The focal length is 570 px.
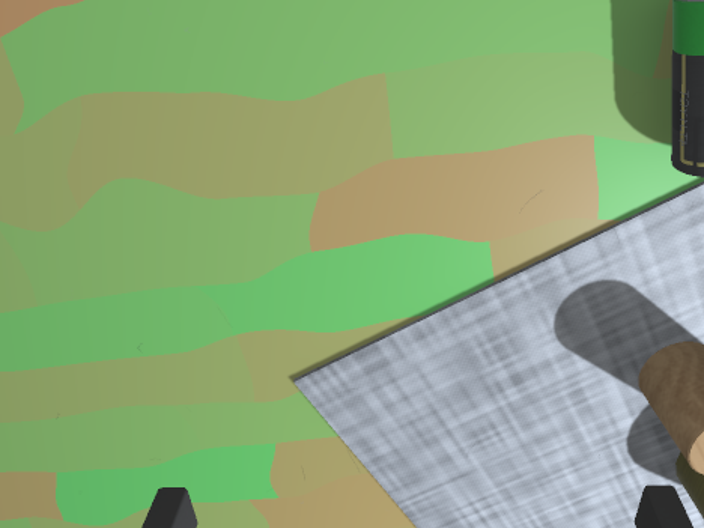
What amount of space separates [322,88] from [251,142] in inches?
1.09

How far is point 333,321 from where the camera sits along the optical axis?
0.699 ft

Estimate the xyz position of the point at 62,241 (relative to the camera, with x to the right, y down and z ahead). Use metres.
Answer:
(-0.094, -0.008, 0.195)

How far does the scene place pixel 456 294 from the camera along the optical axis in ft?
0.683

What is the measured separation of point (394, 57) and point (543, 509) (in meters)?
0.218

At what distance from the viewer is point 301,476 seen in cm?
25.4

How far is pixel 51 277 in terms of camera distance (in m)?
0.202

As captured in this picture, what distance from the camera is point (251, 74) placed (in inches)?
6.64

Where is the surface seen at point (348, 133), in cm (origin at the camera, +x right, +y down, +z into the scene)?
(-0.1, -4.1, 17.8)

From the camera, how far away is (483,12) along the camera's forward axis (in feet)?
0.526

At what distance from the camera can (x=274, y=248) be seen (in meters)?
0.198

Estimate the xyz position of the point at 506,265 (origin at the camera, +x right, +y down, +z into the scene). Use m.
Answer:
(0.055, 0.000, 0.202)

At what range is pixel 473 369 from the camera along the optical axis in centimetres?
22.4

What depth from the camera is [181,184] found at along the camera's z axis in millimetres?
185
